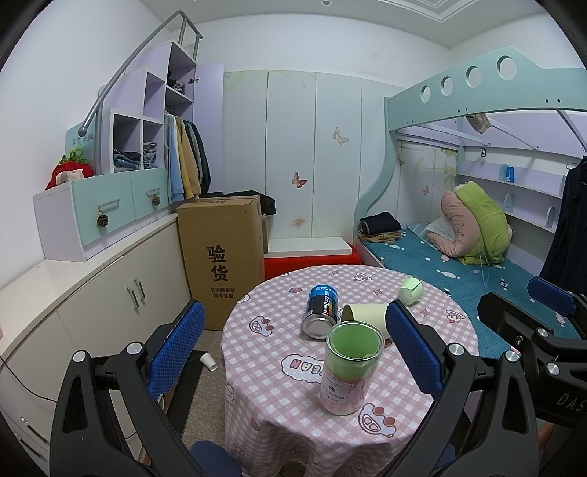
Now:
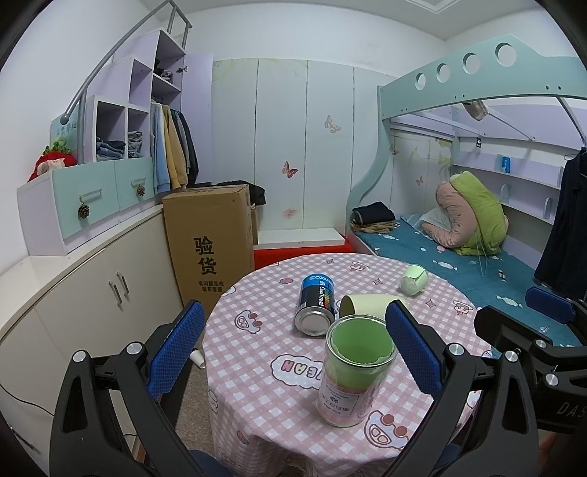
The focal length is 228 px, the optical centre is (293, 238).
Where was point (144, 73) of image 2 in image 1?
[157, 85]
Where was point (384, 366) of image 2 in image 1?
[372, 360]
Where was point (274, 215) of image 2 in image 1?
[284, 224]
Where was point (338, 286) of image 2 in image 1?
[342, 295]
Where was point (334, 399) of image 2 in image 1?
[332, 388]
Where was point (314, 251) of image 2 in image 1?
[322, 261]
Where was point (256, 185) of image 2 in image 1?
[267, 195]
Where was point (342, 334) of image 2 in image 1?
[339, 335]
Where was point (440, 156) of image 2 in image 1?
[446, 166]
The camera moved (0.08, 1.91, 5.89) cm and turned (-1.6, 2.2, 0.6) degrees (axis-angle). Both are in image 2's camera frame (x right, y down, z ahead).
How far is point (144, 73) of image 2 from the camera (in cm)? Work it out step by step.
Same point in image 1: (157, 85)
Lens distortion: too large to triangulate
Depth by eye ≈ 85.4 cm
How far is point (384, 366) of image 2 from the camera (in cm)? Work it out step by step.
Same point in image 1: (372, 360)
Lens distortion: too large to triangulate
Depth by eye ≈ 15.9 cm
